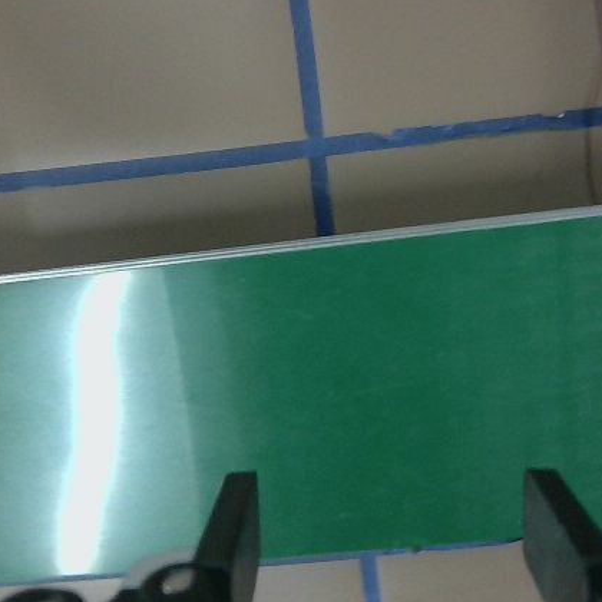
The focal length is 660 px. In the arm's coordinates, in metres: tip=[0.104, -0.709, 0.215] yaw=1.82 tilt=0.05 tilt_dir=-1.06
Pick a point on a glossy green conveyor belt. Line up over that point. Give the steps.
Glossy green conveyor belt: pixel (389, 377)
Spot straight below the gripper: (381, 358)
Error right in the image ≈ 0.004 m
Error up in the image ≈ -0.009 m
Image right, in the arm's axes = (cos(yaw), sin(yaw)) = (cos(1.82), sin(1.82)) = (-0.247, 0.969)
Image up, in the arm's axes = (-sin(yaw), cos(yaw)) = (-0.969, -0.247)
Move = error right · image right + error up · image up = 0.004 · (-0.247, 0.969) + (-0.009) · (-0.969, -0.247) = (0.008, 0.006) m
New position = tip + move = (0.104, -0.709) + (0.008, 0.006) = (0.112, -0.703) m
Length of the move = √(0.008² + 0.006²) = 0.010 m
Already lined up (within 0.02 m)? 0.010 < 0.02, so yes
